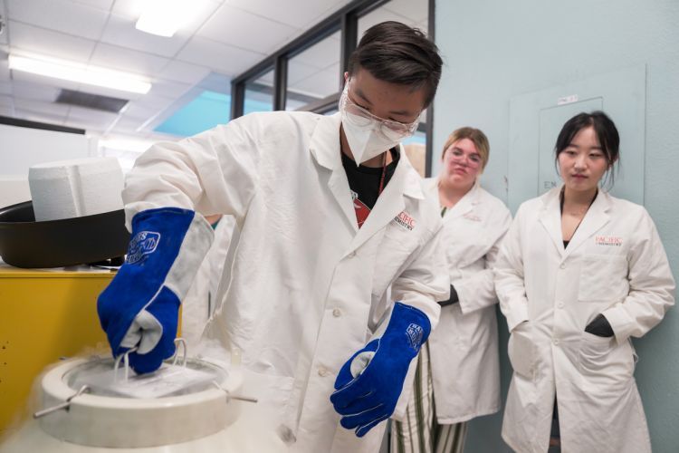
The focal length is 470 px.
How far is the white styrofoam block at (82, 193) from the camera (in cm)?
83.0
